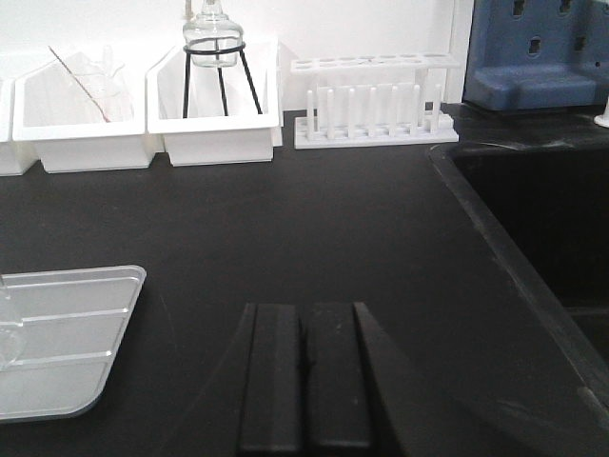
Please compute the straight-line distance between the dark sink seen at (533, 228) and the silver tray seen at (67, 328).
~55.7 centimetres
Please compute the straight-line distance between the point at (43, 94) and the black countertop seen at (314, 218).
~39.9 centimetres
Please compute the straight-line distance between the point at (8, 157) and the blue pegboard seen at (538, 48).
~75.6 centimetres
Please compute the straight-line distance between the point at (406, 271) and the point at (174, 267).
~20.4 centimetres
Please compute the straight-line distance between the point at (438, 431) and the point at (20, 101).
~63.7 centimetres
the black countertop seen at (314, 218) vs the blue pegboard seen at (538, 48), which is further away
The blue pegboard
